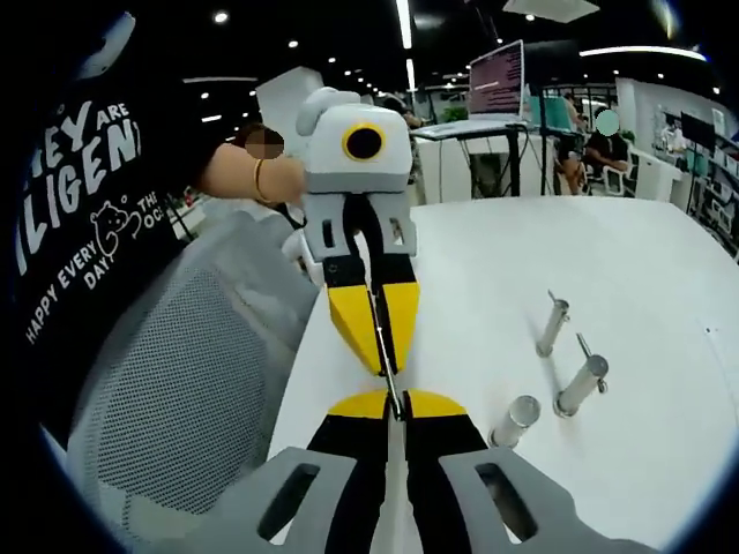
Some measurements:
which is deeper the thin cotter pin seen at (387, 358) or the spot at (559, 161)
Answer in a sentence.
=> The spot at (559, 161) is the more distant one.
which is deeper the spot at (573, 332) or the spot at (388, 197)
Answer in a sentence.
=> The spot at (573, 332) is the more distant one.
which is deeper the spot at (176, 278) or the spot at (478, 173)
Answer in a sentence.
=> The spot at (478, 173) is the more distant one.
which is deeper the spot at (252, 386) or the spot at (431, 81)
Answer in a sentence.
=> The spot at (431, 81) is the more distant one.
Not the pixel distance, the real one: how far is the thin cotter pin seen at (387, 358) from the spot at (388, 197)? Tell me briefly.
=> Around 0.115 m, point to point.
